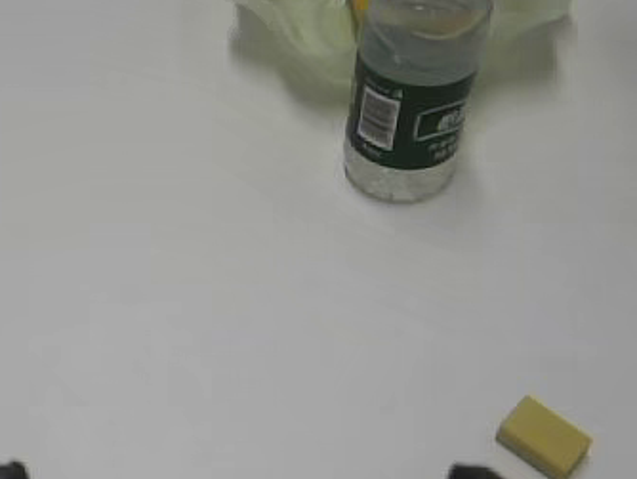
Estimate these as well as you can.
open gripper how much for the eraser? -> Somewhere near 0.022 meters.
